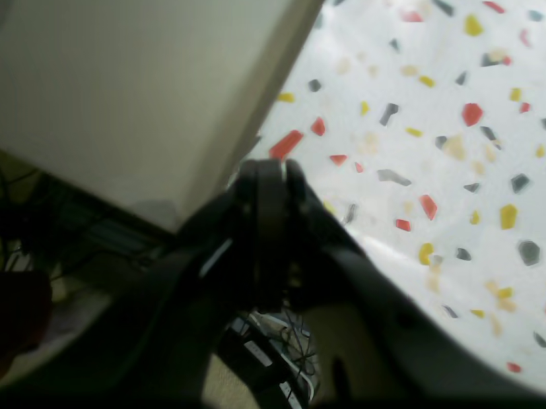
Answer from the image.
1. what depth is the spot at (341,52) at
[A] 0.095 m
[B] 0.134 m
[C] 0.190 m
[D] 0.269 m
C
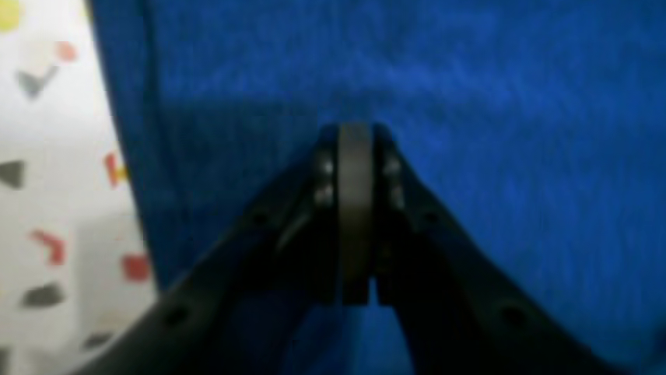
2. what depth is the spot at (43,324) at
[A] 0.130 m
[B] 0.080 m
A
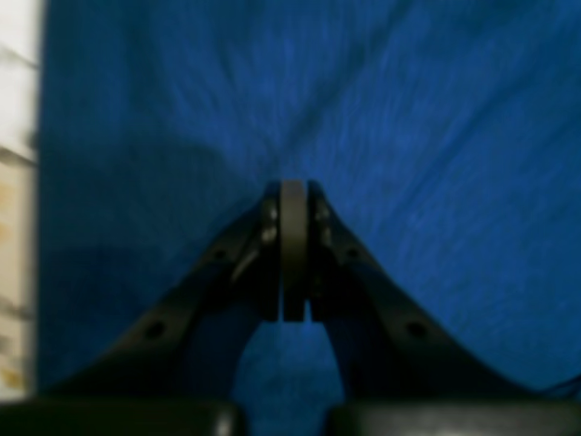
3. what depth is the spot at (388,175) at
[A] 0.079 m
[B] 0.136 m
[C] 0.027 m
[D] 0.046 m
B
